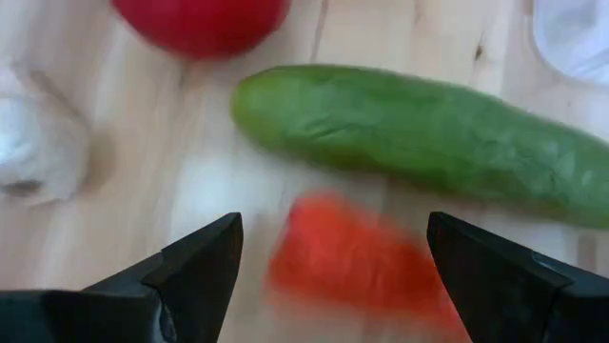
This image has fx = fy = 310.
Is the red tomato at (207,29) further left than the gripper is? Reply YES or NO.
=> YES
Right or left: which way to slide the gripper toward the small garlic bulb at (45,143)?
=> Should be left.
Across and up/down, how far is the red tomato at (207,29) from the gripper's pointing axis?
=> Move the gripper 4 cm to the left and 7 cm up.
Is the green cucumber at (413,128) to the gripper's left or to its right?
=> Right.
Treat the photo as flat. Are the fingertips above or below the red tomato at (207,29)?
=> The fingertips appear below the red tomato at (207,29) in the photo.
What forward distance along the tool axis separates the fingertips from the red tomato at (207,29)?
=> Approx. 1 cm.
